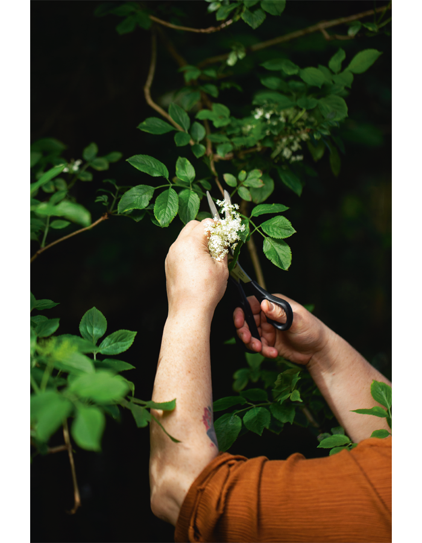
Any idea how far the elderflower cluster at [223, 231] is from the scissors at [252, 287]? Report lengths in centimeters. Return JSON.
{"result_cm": 9.2}
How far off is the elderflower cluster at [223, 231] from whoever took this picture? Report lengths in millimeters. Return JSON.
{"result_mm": 454}
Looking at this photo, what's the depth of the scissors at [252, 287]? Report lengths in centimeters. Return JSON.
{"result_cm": 51.4}
